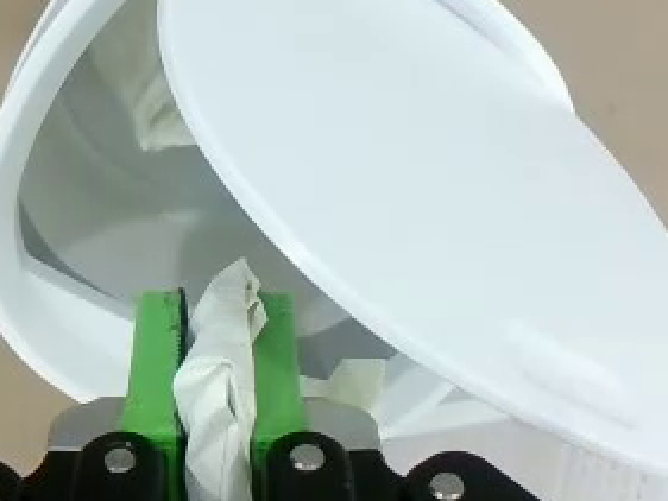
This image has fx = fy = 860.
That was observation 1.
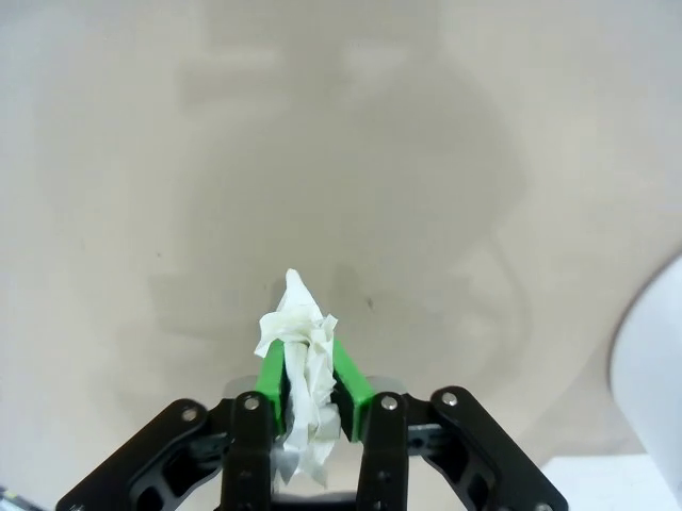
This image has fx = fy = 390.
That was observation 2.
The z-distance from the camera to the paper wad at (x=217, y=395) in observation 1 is 5 inches.
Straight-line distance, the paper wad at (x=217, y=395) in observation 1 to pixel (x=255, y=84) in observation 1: 2 inches.
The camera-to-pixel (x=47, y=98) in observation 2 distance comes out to 4 inches.
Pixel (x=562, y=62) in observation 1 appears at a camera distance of 13 inches.
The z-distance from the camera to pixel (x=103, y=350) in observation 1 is 8 inches.
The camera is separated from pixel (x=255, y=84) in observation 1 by 4 inches.
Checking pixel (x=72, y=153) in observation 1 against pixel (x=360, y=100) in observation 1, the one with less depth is pixel (x=360, y=100) in observation 1.
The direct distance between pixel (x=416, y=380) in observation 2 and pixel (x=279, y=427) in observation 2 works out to 4 inches.
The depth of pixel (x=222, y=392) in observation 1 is 5 inches.
